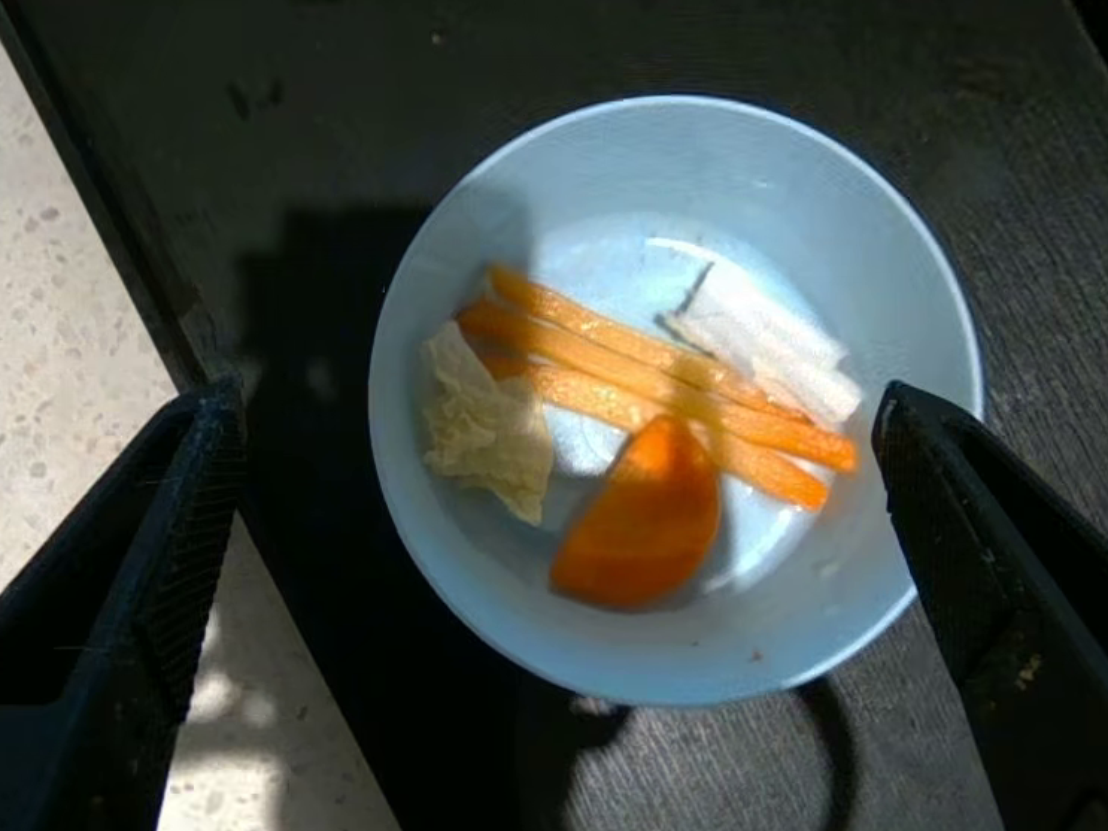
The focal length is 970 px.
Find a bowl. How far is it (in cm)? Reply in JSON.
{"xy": [649, 188], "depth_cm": 21.9}
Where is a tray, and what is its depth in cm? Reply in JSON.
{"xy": [284, 61], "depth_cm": 24.3}
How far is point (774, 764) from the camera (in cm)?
24.1
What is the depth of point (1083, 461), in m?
0.247
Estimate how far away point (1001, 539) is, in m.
0.093
